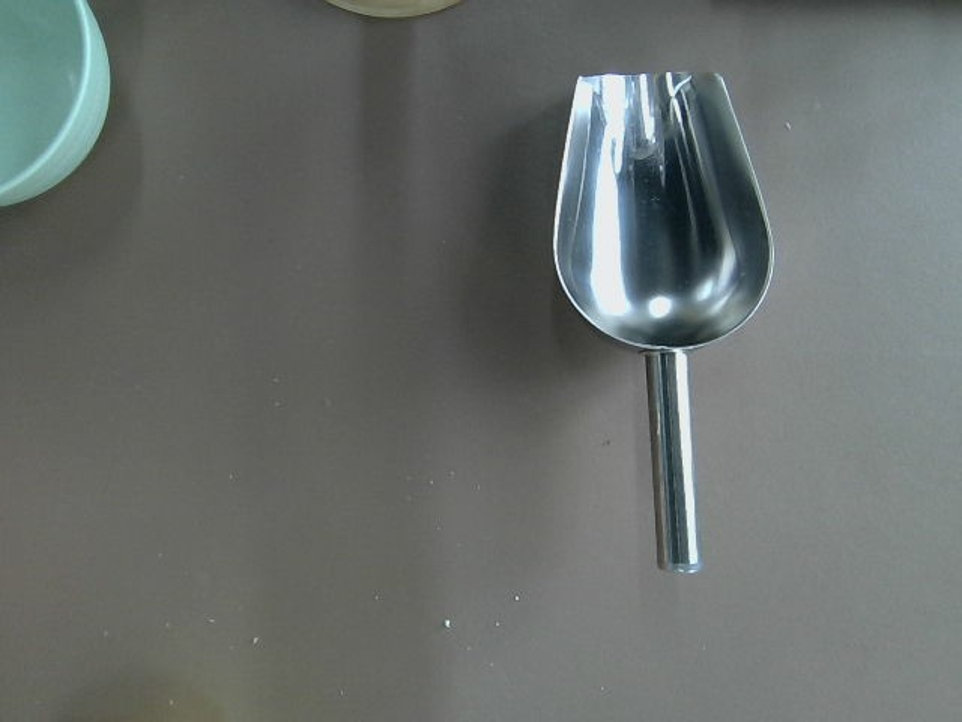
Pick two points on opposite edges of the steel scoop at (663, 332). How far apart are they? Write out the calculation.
Real size ≈ 23.2 cm
Edge pixels: (663, 72), (663, 569)
Size in pixels = 569 - 72 = 497 px
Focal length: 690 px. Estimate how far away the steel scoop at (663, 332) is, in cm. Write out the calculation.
Distance from the camera = focal length × real size / size in pixels = 690 × 23.2 / 497 = 32.2 cm
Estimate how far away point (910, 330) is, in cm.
34.7
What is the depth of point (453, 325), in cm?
35.2
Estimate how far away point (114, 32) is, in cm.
35.9
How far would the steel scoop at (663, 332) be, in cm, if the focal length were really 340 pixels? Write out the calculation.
Distance from the camera = focal length × real size / size in pixels = 340 × 23.2 / 497 = 15.9 cm
